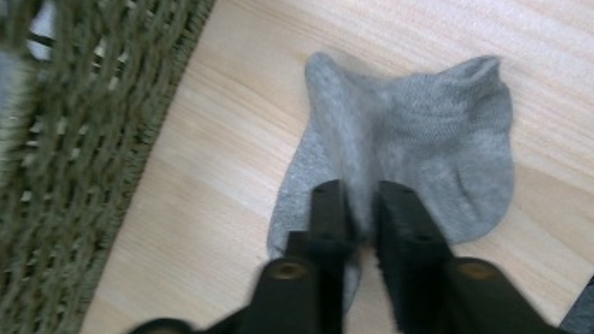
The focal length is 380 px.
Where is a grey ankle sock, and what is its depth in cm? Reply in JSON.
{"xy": [410, 145], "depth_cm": 13.7}
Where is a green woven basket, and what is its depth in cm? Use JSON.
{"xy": [66, 112], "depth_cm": 11.9}
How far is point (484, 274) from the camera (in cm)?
7.0
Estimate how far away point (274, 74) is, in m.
0.159
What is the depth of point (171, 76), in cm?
15.9
